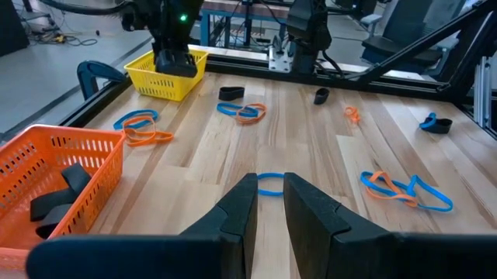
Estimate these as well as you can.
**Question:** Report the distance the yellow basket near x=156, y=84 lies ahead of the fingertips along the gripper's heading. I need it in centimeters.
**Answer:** about 37.1 cm

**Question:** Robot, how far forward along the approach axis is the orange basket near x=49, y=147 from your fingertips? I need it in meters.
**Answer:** about 0.183 m

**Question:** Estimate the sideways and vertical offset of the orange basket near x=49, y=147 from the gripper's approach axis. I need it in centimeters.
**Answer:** left by 25.4 cm, down by 5.4 cm

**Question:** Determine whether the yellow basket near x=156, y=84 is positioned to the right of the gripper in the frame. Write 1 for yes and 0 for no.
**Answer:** 0

